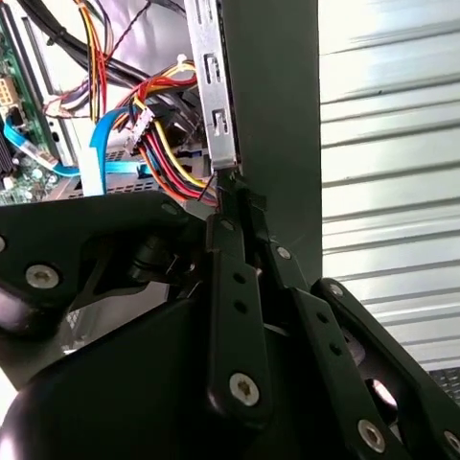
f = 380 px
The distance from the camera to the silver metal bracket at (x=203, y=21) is 145 mm.
